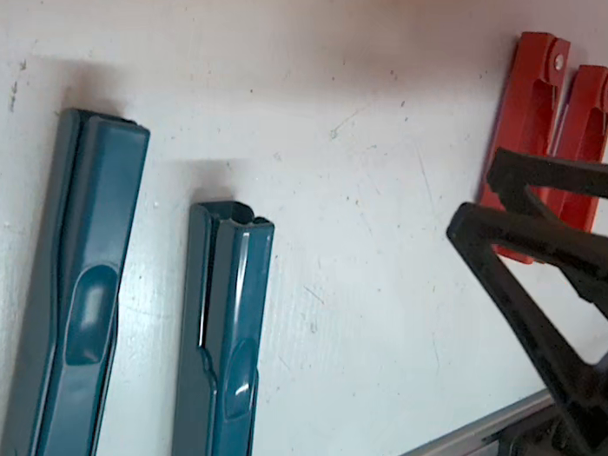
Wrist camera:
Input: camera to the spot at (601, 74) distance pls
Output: Maybe 0.436 m.
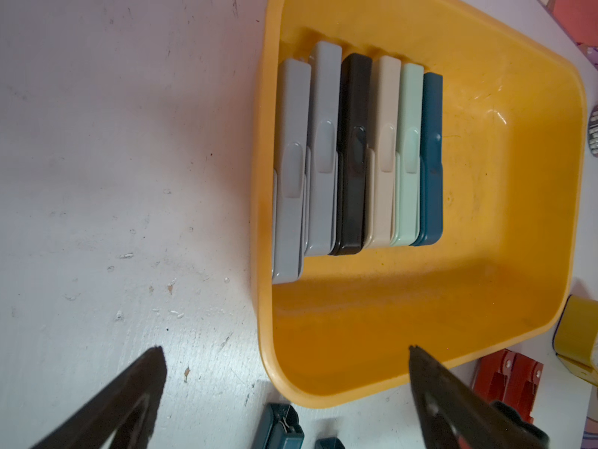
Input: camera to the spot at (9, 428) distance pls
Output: Maybe 0.138 m.
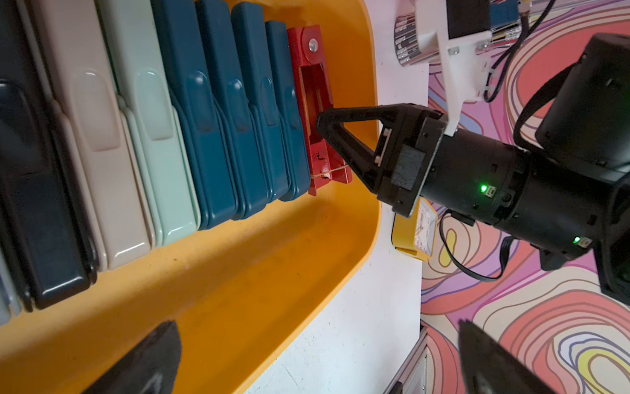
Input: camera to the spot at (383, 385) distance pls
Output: Maybe 0.551 m.
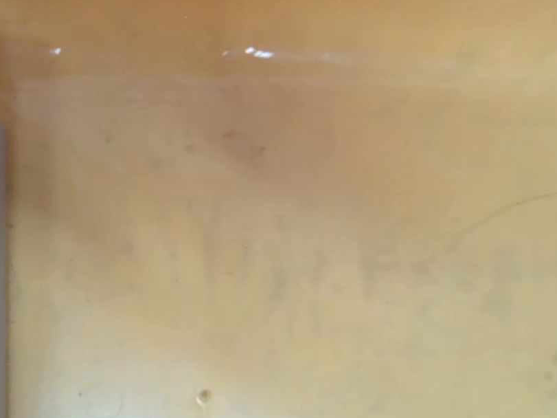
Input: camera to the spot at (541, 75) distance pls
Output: Maybe 0.177 m.
